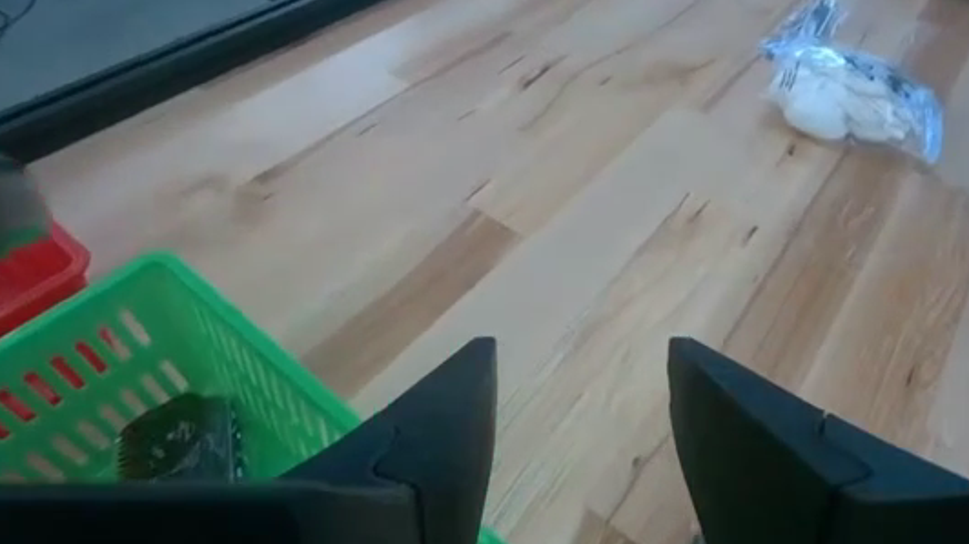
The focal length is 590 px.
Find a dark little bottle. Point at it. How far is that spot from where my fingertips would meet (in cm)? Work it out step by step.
Where the fingertips would meet: at (592, 359), depth ≈ 11.0 cm
Dark little bottle: at (181, 443), depth ≈ 19.2 cm
Forward = object depth − fingertip depth = 19.2 − 11.0 = 8.2 cm
Right of the fingertips ≈ -12.7 cm
Down from the fingertips ≈ 4.2 cm
Distance = √(forward² + right² + down²) = √(8.2² + (-12.7)² + 4.2²) = 15.7 cm
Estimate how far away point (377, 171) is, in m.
0.304
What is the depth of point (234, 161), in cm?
30.5
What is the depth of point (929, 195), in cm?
30.9
